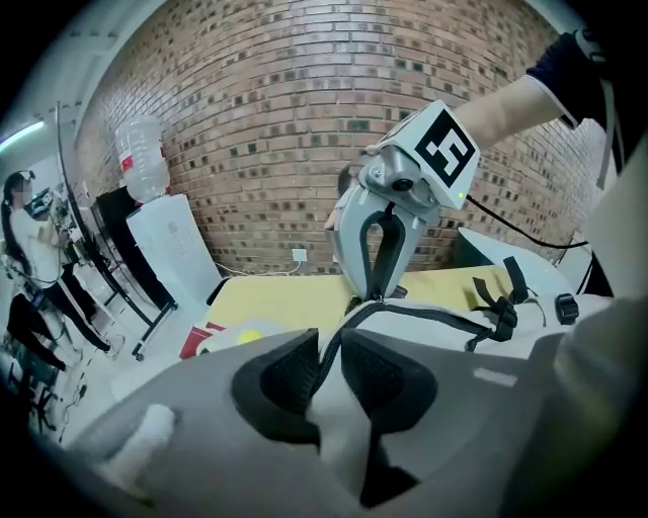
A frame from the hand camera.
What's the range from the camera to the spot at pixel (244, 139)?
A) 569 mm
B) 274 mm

A

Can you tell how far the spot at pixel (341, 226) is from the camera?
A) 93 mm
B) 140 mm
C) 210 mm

B

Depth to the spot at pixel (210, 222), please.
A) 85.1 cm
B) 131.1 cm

A

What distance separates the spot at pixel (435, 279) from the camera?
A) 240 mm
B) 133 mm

A

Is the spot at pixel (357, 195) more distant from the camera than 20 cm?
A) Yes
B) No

B

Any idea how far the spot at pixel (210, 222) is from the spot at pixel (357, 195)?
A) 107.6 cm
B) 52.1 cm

A

